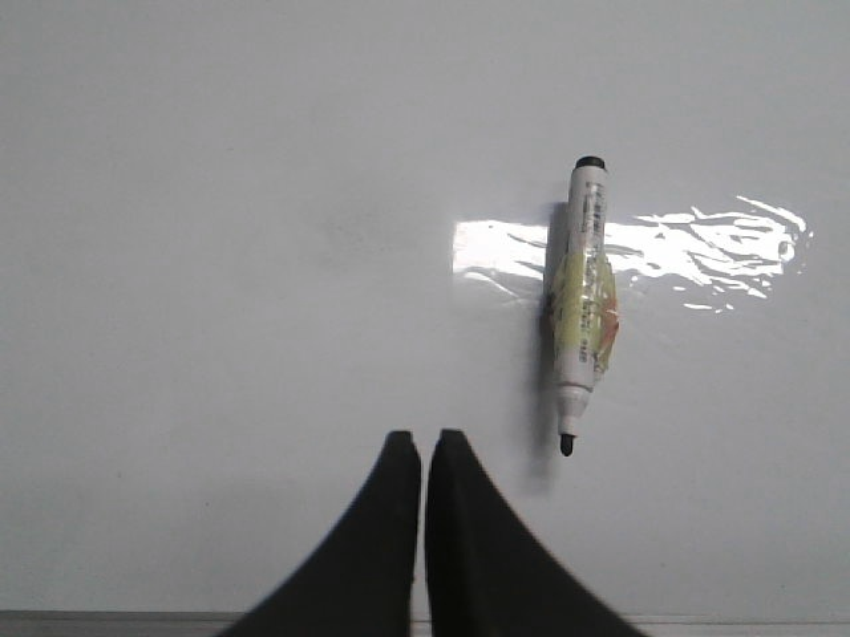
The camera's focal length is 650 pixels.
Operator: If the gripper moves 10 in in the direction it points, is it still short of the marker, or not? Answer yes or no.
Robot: No
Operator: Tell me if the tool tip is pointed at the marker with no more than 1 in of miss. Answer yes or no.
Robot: No
